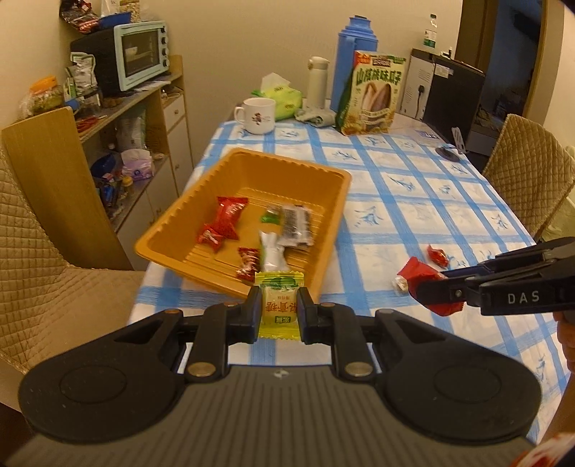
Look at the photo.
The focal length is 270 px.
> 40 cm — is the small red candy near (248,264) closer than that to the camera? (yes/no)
yes
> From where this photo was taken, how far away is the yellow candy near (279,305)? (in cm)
13.9
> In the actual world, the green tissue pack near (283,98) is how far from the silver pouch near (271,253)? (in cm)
56.7
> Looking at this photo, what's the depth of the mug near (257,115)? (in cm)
62.5
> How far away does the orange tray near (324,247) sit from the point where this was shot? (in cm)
29.5
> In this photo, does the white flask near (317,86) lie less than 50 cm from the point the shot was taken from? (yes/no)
no
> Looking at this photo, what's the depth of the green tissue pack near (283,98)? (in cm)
72.4
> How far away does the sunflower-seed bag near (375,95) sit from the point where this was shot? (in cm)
63.4
